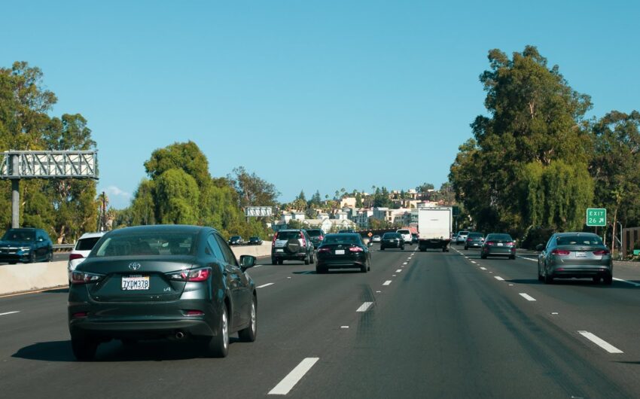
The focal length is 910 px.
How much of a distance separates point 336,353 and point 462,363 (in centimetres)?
168

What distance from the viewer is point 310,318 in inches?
634

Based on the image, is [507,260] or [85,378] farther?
[507,260]

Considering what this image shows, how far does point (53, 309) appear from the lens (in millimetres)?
19062

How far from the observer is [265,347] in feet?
39.0

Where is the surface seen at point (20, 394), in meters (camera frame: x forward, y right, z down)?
(8.55, -2.81, 1.83)

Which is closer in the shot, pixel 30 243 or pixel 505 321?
pixel 505 321

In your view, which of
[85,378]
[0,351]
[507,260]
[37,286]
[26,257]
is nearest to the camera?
[85,378]

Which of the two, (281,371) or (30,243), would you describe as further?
(30,243)

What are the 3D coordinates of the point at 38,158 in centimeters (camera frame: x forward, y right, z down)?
(6794, -2104, -306)

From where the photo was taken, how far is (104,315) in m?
9.85

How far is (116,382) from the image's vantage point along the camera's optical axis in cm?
911

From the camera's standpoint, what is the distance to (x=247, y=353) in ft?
37.0

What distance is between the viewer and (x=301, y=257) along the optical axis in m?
44.7

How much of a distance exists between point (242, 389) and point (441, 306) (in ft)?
33.8

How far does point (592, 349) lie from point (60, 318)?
383 inches

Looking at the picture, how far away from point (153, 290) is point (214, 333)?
860 millimetres

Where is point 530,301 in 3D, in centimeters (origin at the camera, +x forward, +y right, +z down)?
(1973, 456, 221)

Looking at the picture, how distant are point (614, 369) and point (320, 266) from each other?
2408cm

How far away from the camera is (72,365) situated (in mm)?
10367

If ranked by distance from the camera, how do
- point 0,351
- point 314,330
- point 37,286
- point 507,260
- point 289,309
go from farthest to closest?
point 507,260, point 37,286, point 289,309, point 314,330, point 0,351

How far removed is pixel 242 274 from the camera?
11.9m

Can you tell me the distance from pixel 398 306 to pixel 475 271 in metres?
17.2
